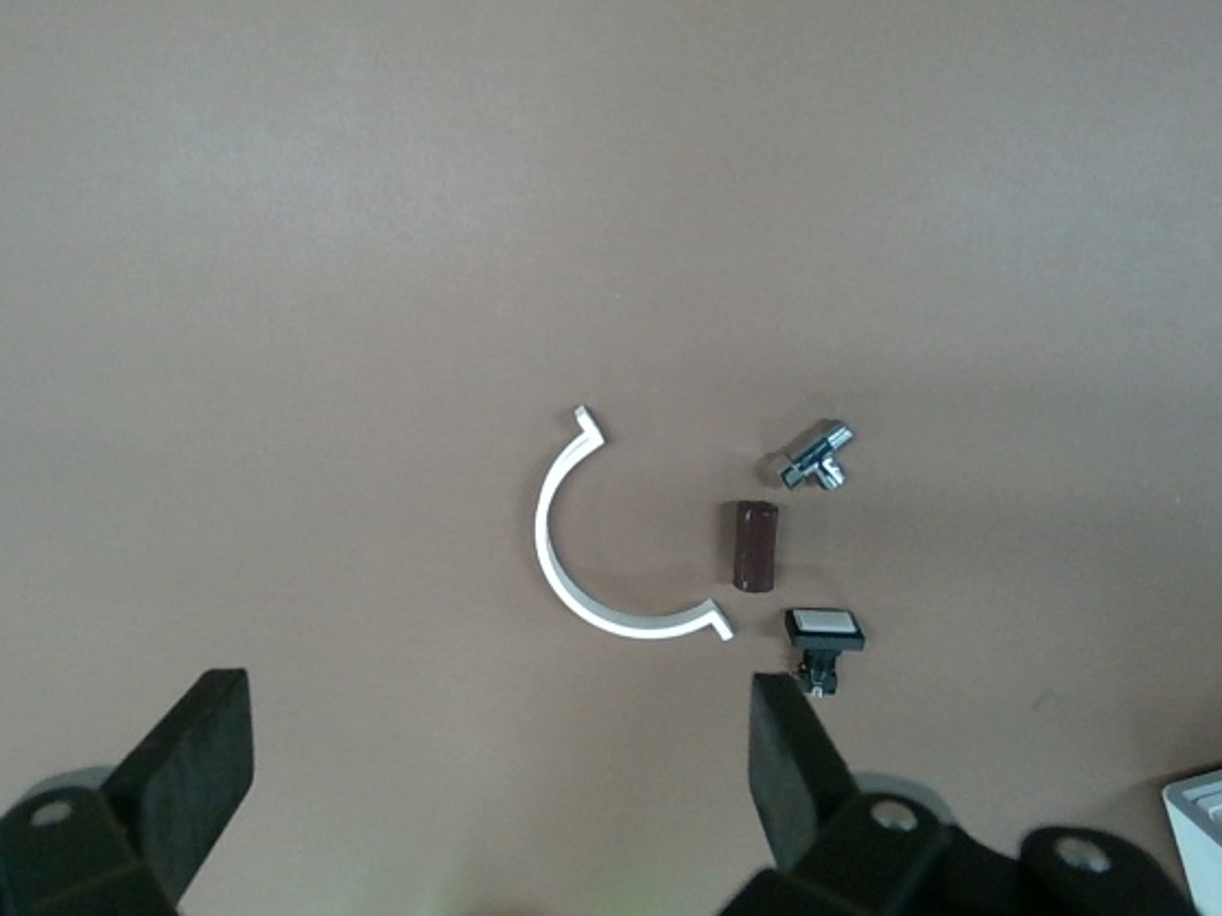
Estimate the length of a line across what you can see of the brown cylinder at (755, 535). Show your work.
Real span ~ 6.5 cm
Edge pixels: (752, 591), (758, 502)
Span in pixels = sqrt((758 - 752)**2 + (591 - 502)**2) = 89 px
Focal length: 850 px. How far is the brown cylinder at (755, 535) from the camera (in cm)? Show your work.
Depth = focal length * real span / span in pixels = 850 * 6.5 / 89 = 62.1 cm
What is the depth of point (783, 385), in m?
0.606
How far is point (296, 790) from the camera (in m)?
0.678
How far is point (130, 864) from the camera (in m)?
0.091
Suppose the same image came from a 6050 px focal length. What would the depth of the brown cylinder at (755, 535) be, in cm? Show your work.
Depth = focal length * real span / span in pixels = 6050 * 6.5 / 89 = 441.9 cm
